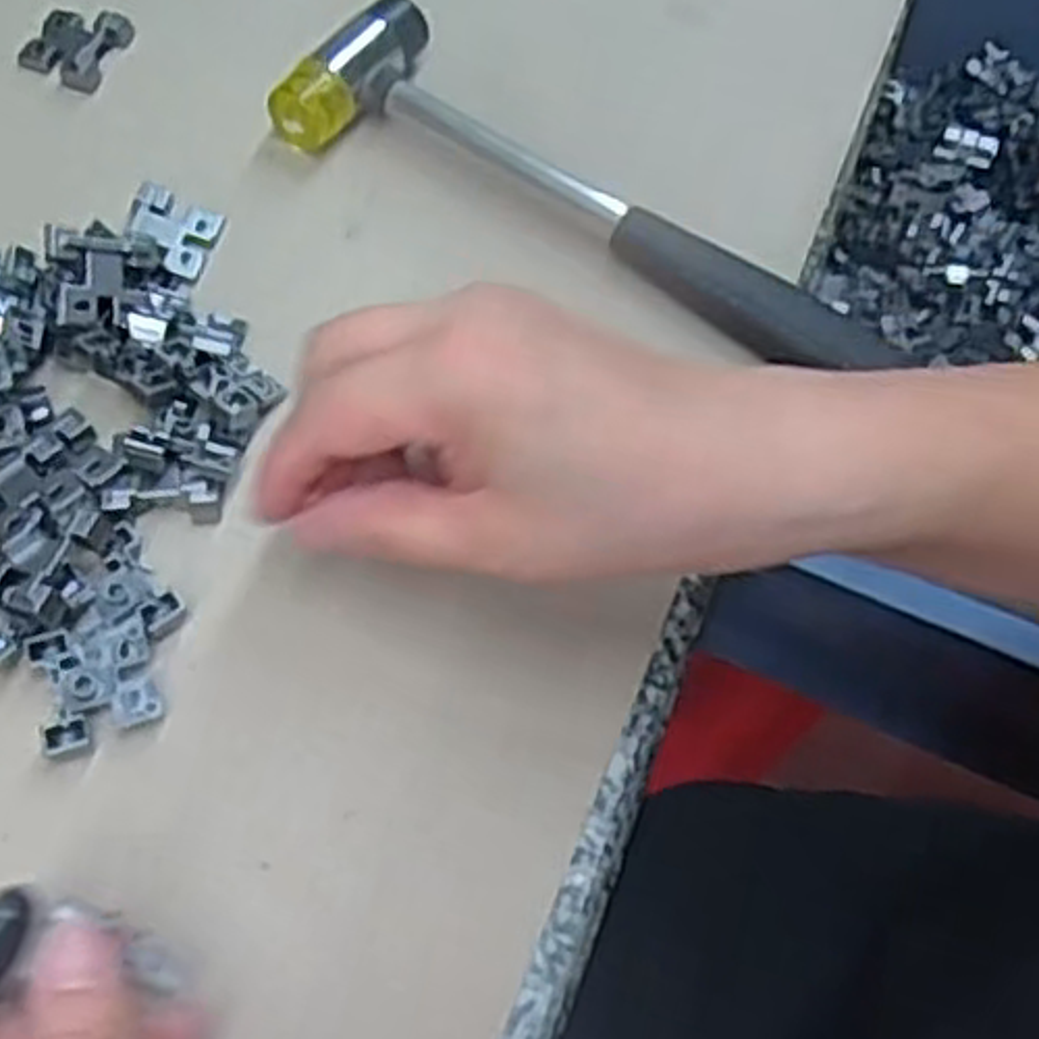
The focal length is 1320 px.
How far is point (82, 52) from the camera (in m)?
0.460
